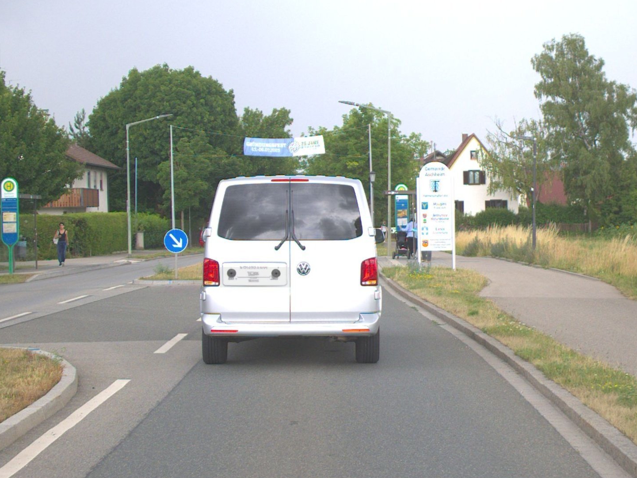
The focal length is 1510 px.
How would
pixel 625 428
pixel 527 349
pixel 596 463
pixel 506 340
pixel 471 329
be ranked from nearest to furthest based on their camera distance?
1. pixel 596 463
2. pixel 625 428
3. pixel 527 349
4. pixel 506 340
5. pixel 471 329

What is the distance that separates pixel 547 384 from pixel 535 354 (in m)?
1.87

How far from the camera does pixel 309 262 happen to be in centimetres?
1485

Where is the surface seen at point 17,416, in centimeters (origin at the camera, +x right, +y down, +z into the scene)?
(-221, 130, 1118)

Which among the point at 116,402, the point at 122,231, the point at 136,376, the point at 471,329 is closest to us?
the point at 116,402

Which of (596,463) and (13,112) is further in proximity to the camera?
(13,112)

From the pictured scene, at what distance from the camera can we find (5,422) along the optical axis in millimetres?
10958

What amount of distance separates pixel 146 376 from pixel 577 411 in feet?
16.1

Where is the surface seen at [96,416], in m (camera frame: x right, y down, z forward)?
(-1.72, 1.37, 11.80)

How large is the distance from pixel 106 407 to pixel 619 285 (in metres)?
22.6

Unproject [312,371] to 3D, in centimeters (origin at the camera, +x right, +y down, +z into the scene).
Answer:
(-6, 133, 1528)

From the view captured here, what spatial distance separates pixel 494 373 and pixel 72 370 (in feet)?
13.4

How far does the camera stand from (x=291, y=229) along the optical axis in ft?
48.5

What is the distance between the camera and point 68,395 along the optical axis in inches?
484

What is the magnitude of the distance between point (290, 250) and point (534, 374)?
104 inches

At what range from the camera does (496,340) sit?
1819 cm

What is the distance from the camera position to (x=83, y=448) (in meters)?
10.2

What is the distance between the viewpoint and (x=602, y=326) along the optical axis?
21.1 m

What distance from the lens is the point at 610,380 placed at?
42.7 ft

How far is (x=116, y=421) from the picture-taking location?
1157cm

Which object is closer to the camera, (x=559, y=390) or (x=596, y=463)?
(x=596, y=463)

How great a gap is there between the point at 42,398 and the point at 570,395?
429 cm

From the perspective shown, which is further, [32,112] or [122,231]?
[122,231]
